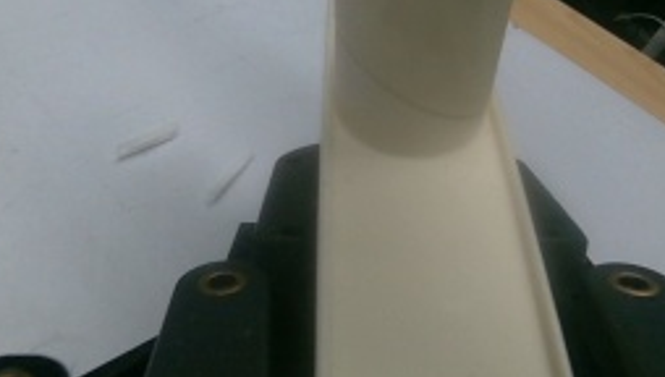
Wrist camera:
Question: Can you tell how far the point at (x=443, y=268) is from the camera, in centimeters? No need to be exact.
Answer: It's roughly 8 centimeters from the lens.

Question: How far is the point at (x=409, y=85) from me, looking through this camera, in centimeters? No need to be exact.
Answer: It's about 9 centimeters away.

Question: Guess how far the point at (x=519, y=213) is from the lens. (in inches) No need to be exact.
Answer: Looks like 3 inches.

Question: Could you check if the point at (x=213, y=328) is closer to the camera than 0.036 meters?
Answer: nope

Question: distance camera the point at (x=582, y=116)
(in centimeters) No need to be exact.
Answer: 27 centimeters.

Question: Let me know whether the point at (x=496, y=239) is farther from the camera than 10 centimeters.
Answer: nope

